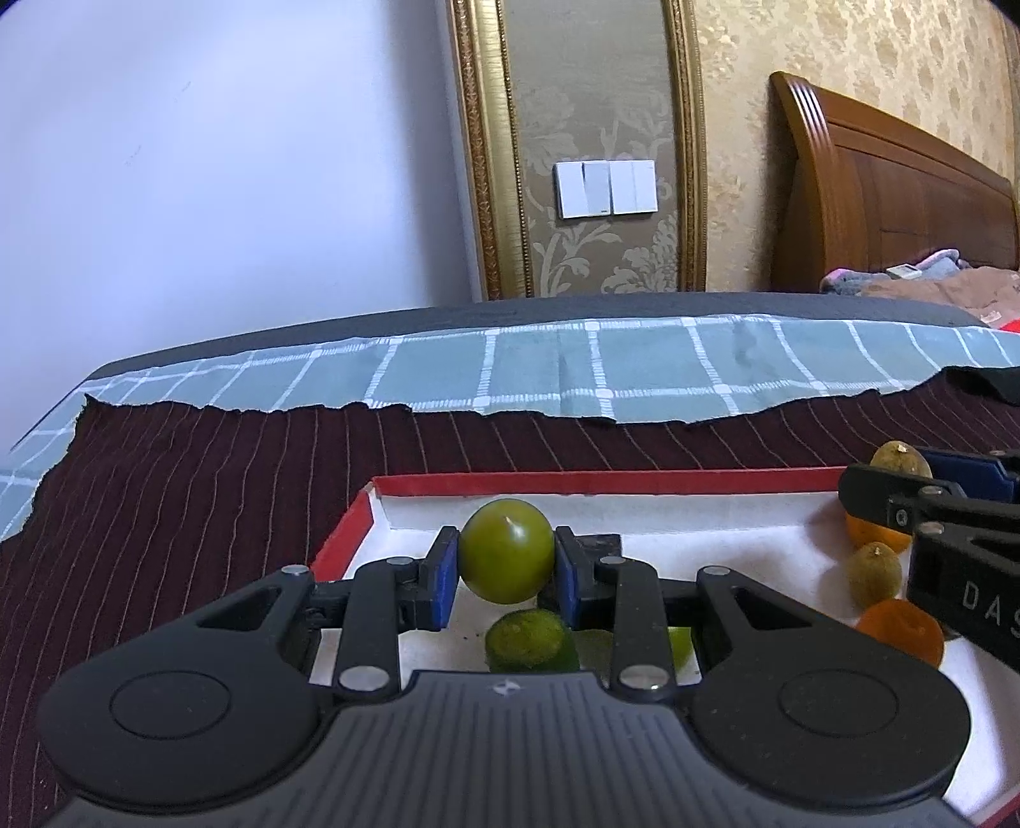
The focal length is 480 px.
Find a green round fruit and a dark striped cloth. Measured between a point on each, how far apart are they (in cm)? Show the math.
Green round fruit: pixel (504, 547), depth ≈ 13.4 cm
Dark striped cloth: pixel (167, 504), depth ≈ 27.2 cm
Gap in the image plane ≈ 23.8 cm
Depth gap = 27.2 - 13.4 = 13.8 cm
Straight-line distance = √(gap in the image plane² + depth gap²) = √(23.8² + 13.8²) = 27.5 cm
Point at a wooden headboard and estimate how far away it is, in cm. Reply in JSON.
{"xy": [883, 193], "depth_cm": 74.7}
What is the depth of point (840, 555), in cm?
18.6
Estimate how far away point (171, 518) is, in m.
0.261
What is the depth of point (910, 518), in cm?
10.3
